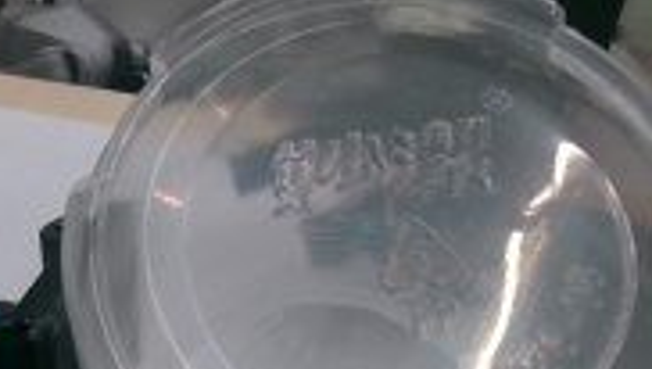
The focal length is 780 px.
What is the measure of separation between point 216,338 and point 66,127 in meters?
0.521

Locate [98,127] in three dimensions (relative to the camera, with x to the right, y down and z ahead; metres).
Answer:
(-0.170, -0.042, 0.573)

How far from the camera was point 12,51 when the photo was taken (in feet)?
7.084

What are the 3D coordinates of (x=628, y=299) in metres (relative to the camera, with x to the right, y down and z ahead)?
(0.032, 0.012, 0.085)

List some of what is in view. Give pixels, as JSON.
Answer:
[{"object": "clear lidded cup", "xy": [403, 345]}]

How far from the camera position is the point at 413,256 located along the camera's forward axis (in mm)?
86

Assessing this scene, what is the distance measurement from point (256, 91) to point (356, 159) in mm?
15

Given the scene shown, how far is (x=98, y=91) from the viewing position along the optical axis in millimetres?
673

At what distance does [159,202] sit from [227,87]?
0.053ft

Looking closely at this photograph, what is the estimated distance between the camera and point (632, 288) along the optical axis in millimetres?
85

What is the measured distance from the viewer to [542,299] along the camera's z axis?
8.4 cm

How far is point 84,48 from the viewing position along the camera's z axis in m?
2.080

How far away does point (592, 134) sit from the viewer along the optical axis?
93 millimetres

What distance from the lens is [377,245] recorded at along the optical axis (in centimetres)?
8.6
